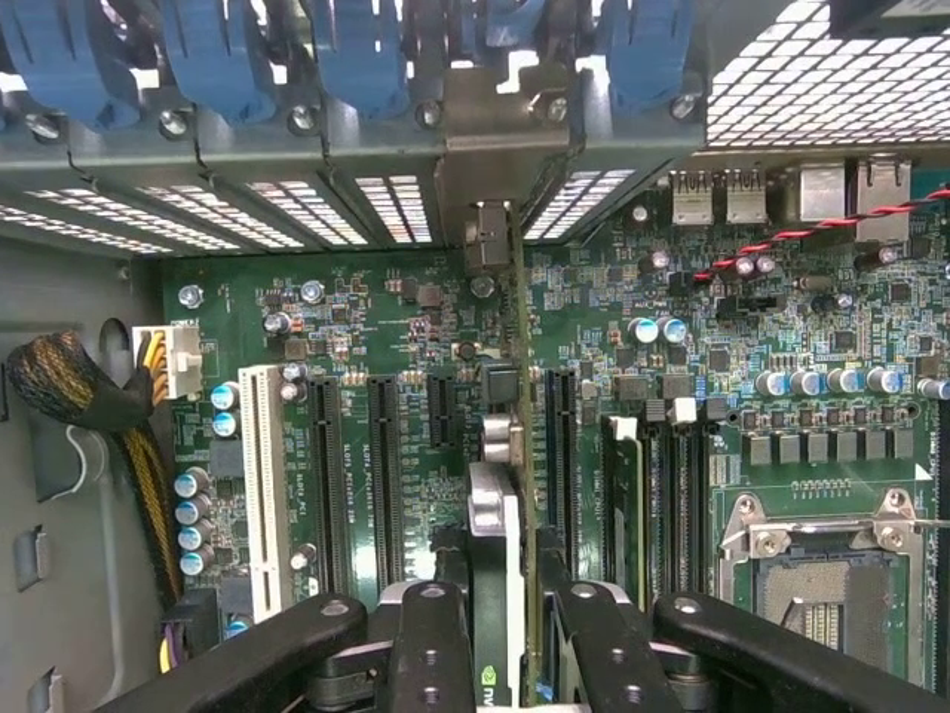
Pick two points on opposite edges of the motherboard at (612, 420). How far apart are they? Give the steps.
Real size ≈ 26.4 cm
Opposite edges: (203, 390), (939, 445)
Size in the image = √((939 − 203)² + (445 − 390)²) = 738 px
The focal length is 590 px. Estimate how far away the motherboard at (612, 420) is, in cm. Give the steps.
Distance = focal length × real size ÷ size in the image = 590 × 26.4 ÷ 738 = 21.1 cm
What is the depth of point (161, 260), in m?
0.197
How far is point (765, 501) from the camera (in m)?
0.210
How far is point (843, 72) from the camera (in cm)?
11.7
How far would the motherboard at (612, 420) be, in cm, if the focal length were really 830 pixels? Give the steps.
Distance = focal length × real size ÷ size in the image = 830 × 26.4 ÷ 738 = 29.7 cm
